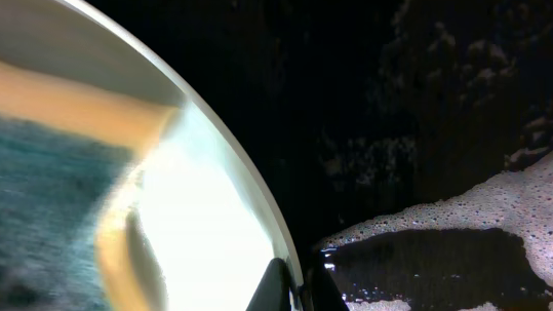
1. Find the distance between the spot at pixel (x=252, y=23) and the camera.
0.078 meters
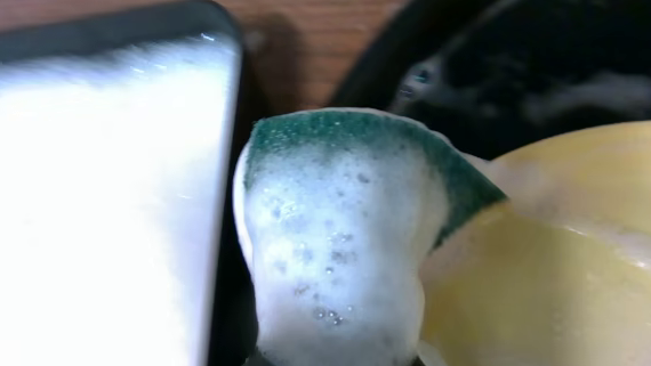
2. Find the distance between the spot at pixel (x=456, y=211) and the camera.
0.103 meters
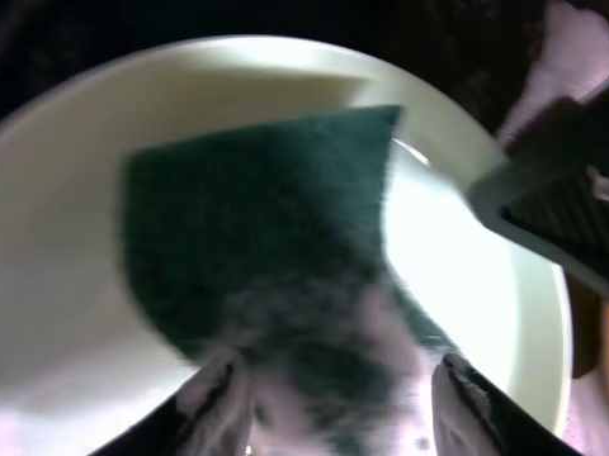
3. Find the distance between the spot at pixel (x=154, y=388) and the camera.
0.120 meters
